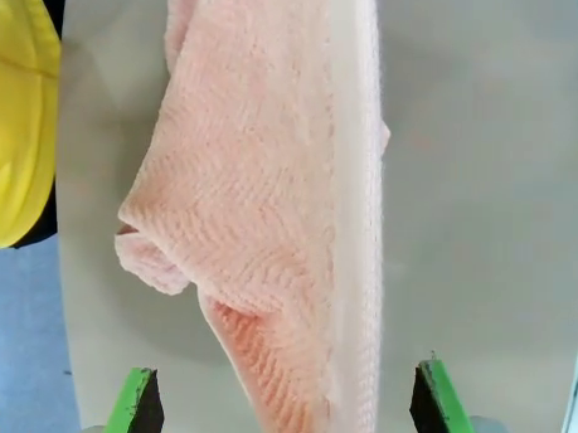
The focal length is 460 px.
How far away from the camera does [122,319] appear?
19.40 inches

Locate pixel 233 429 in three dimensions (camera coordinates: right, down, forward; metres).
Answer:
(-0.064, 0.243, 0.481)

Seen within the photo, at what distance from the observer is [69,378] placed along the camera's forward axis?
151.3 centimetres

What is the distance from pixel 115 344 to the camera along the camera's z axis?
1.630 ft

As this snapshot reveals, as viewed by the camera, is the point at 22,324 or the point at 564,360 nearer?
the point at 564,360

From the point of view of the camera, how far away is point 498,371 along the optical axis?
43.2cm

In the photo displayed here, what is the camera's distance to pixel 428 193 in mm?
434

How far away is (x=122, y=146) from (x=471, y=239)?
0.382 m

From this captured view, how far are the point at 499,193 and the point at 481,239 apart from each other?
5.0cm

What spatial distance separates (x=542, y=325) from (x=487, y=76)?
0.264 metres

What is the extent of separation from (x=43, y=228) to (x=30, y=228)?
1.38 inches

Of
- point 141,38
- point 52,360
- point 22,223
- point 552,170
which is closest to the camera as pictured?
point 552,170

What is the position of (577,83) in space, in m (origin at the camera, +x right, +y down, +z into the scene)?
(0.301, -0.145, 0.401)

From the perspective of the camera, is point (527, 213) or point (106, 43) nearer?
point (527, 213)

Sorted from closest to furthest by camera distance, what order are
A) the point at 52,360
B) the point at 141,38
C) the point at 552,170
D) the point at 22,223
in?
the point at 552,170
the point at 141,38
the point at 22,223
the point at 52,360

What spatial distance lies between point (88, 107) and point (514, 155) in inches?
18.31

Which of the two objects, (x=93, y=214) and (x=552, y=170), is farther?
(x=93, y=214)

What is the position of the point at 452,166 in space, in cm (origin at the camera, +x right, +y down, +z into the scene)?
(16.0, -5.0, 42.9)

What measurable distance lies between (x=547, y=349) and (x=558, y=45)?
32.4 centimetres

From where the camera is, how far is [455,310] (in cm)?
43.6

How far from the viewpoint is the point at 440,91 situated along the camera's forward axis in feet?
1.398

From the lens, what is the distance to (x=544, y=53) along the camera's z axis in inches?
15.95

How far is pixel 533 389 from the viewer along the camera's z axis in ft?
1.399
